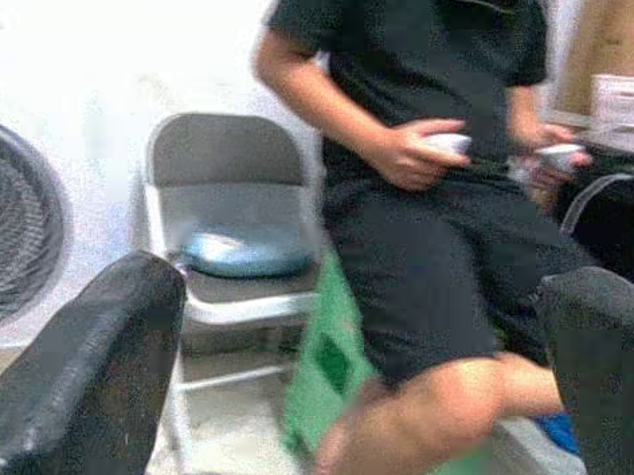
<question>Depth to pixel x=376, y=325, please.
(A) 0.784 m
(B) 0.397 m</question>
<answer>A</answer>
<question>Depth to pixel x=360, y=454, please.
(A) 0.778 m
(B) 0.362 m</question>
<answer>A</answer>
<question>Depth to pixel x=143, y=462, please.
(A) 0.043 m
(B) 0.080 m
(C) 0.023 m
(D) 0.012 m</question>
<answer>B</answer>
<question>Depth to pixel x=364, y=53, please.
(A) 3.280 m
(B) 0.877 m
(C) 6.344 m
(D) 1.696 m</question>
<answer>B</answer>
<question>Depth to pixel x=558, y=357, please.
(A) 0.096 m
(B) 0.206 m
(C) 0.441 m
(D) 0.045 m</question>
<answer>A</answer>
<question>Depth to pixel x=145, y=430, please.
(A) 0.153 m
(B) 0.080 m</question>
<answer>B</answer>
